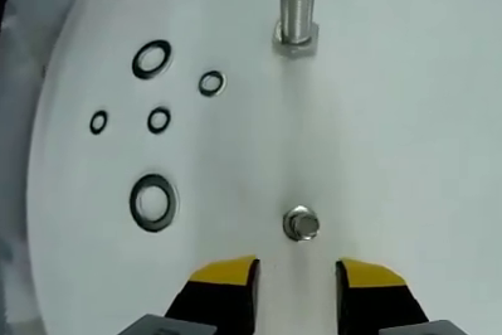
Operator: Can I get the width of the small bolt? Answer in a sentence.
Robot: Side to side, the width of the small bolt is about 1.9 cm.
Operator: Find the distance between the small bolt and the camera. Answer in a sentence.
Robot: The camera sees the small bolt at a depth of 14.2 cm.
